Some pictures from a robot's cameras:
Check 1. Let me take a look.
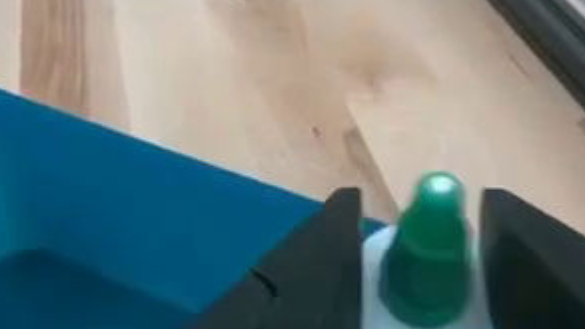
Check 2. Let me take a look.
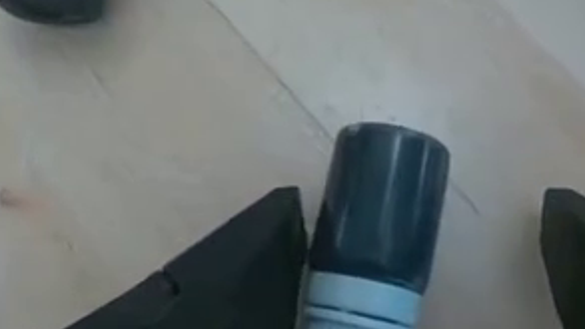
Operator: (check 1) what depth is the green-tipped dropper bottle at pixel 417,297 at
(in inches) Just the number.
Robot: 3.6
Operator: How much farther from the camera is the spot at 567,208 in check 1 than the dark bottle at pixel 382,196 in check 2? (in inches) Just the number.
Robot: 5.4
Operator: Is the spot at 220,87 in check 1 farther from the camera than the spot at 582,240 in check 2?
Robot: yes
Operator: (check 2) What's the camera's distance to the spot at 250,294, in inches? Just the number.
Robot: 3.1
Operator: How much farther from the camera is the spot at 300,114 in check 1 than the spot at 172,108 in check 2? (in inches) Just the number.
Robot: 6.2
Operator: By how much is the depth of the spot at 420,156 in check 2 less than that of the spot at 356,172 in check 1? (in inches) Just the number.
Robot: 6.1
